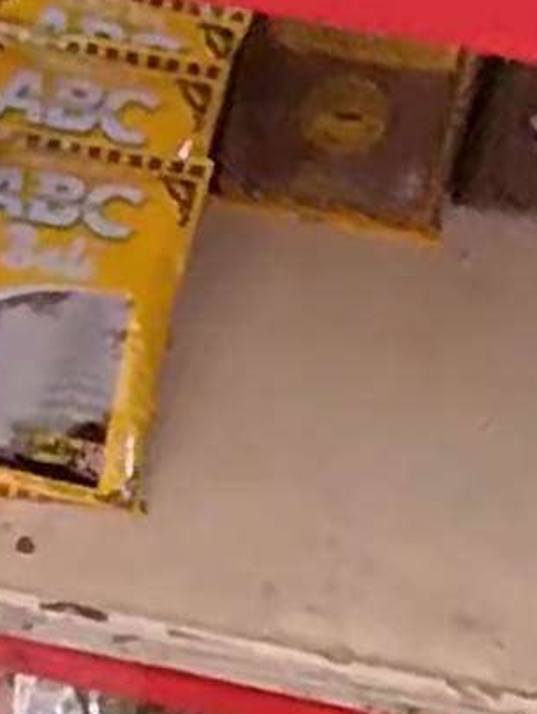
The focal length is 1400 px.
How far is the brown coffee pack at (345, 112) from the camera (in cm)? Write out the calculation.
Edges: (223, 104), (458, 145)
True size ~ 13.4 cm
Apparent size = sqrt((458 - 223)**2 + (145 - 104)**2) = 239 px
Distance = focal length * true size / apparent size = 1400 * 13.4 / 239 = 78.5 cm
